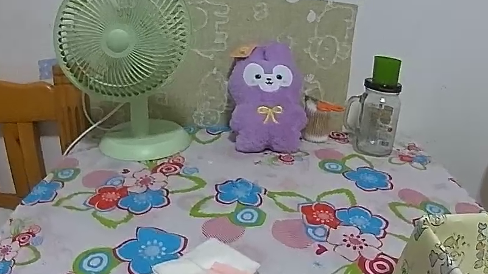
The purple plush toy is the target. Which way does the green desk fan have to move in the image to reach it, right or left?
right
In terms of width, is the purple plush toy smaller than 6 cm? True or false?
false
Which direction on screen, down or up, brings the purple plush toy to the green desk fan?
up
